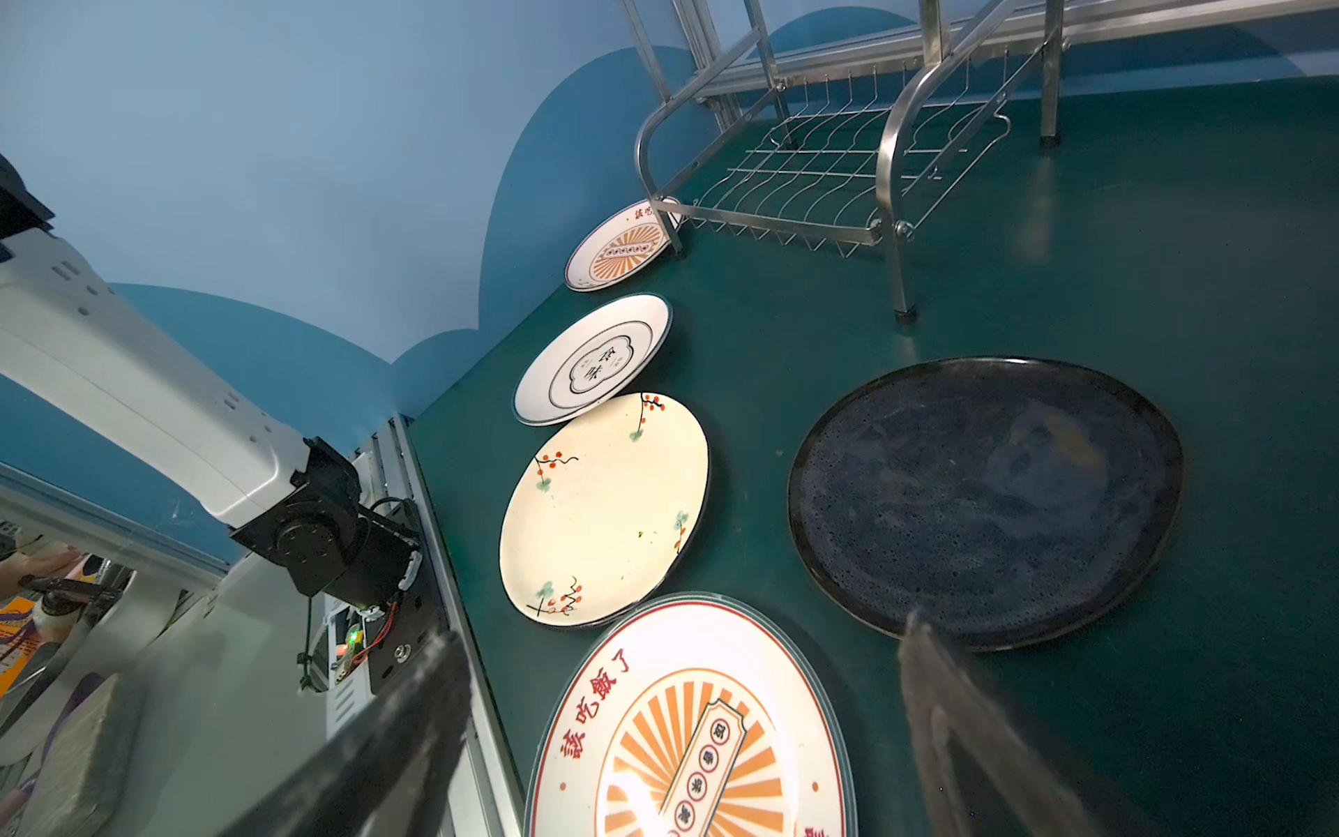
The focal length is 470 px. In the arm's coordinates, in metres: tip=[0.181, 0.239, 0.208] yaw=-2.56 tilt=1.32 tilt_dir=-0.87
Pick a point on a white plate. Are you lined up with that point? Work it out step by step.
White plate: pixel (694, 702)
Spot straight below the gripper: (840, 799)
Gap right in the picture ≈ -0.073 m
Gap up in the picture ≈ 0.047 m
Picture right, in the arm's axes = (cos(yaw), sin(yaw)) = (cos(-2.56), sin(-2.56)) = (-0.836, -0.549)
Picture up, in the arm's axes = (-sin(yaw), cos(yaw)) = (0.549, -0.836)
Move = gap right · picture right + gap up · picture up = -0.073 · (-0.836, -0.549) + 0.047 · (0.549, -0.836) = (0.087, 0.001) m
Goal = tip + move = (0.181, 0.239) + (0.087, 0.001) = (0.268, 0.240) m
Length of the move = √(0.087² + 0.001²) = 0.087 m
Lined up (within 0.02 m)? 0.087 ≥ 0.02, so no
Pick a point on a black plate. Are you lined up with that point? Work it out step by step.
Black plate: pixel (983, 498)
Spot straight below the gripper: (840, 799)
Gap right in the picture ≈ 0.112 m
Gap up in the picture ≈ 0.117 m
Picture right, in the arm's axes = (cos(yaw), sin(yaw)) = (cos(-2.56), sin(-2.56)) = (-0.836, -0.549)
Picture up, in the arm's axes = (-sin(yaw), cos(yaw)) = (0.549, -0.836)
Move = gap right · picture right + gap up · picture up = 0.112 · (-0.836, -0.549) + 0.117 · (0.549, -0.836) = (-0.029, -0.159) m
Goal = tip + move = (0.181, 0.239) + (-0.029, -0.159) = (0.152, 0.080) m
Length of the move = √((-0.029)² + (-0.159)²) = 0.162 m
Lined up (within 0.02 m)? 0.162 ≥ 0.02, so no
